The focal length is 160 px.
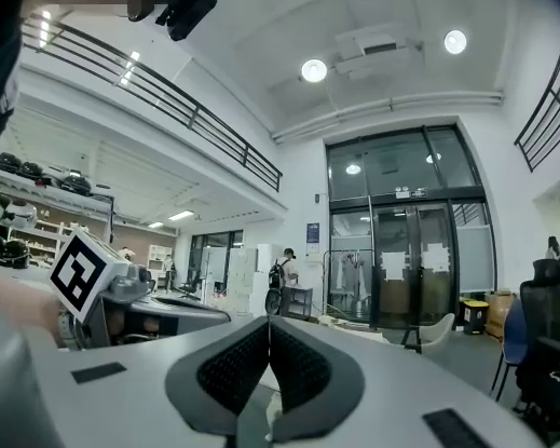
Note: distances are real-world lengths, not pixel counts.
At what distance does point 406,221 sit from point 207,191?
389.3 cm

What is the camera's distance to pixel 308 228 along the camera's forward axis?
364.4 centimetres

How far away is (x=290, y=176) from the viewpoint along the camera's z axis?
4287 mm

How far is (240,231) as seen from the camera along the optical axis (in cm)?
511.6

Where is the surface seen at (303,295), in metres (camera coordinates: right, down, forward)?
(0.494, 1.441, 3.113)

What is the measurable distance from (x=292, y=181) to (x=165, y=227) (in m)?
4.978

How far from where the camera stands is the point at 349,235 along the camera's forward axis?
3437 millimetres

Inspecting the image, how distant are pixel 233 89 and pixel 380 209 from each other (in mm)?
4234

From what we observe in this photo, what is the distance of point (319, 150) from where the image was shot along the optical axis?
4031mm

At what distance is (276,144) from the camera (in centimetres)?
466.5

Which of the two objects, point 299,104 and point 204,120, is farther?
point 299,104

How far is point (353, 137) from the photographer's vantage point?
3.926 m

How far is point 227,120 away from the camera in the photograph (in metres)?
3.019

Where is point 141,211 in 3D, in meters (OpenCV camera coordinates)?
(-4.447, -0.510, 4.308)

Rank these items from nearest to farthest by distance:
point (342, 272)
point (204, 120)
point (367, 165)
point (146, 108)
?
1. point (146, 108)
2. point (204, 120)
3. point (342, 272)
4. point (367, 165)

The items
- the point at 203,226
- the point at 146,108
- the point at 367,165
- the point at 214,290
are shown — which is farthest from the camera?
the point at 203,226

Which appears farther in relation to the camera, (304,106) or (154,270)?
(154,270)

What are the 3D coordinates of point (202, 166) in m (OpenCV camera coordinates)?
(-1.141, -0.868, 2.237)

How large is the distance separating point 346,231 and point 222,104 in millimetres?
3831

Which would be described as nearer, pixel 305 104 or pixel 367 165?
pixel 367 165

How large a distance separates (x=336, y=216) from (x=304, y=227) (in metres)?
0.781

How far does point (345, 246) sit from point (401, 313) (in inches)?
69.69

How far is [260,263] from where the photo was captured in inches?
145.20
